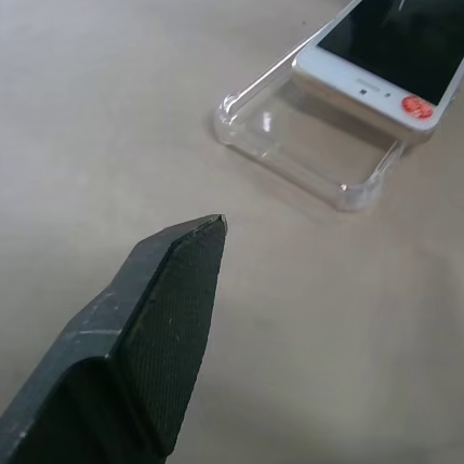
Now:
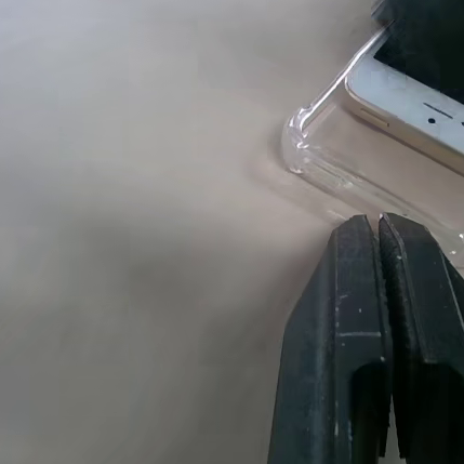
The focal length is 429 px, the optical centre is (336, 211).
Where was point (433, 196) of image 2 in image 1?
[355, 148]
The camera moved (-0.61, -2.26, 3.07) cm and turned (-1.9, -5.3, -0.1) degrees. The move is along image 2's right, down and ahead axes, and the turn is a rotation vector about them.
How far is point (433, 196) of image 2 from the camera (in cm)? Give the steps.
Match in image 1: (355, 148)
Lens distortion: small
Corrected for the turn = (355, 148) rotated by (1.9, 5.3, 0.1) degrees = (395, 133)
Parallax in y = 133 − 196 = -63 px
Pixels from centre = 133 − 211 = -78 px
Depth = (focal length × move down − pixels from centre × move ahead) ÷ parallax = (429 × (-2.26) − (-78) × 3.07) ÷ (-63) = (-969.54 − (-239.46)) ÷ (-63) = -730.08 ÷ (-63) = 11.6 cm
